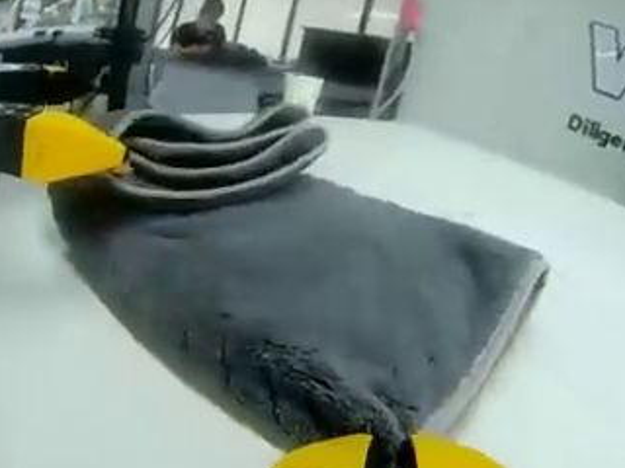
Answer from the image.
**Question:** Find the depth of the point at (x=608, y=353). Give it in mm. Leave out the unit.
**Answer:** 195

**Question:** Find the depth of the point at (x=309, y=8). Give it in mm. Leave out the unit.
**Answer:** 3990

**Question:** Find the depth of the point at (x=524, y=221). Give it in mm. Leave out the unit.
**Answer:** 422

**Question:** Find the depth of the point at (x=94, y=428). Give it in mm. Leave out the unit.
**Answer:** 116

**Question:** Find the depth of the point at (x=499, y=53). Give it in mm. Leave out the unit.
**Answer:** 2256

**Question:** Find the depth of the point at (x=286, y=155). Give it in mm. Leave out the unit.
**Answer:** 283

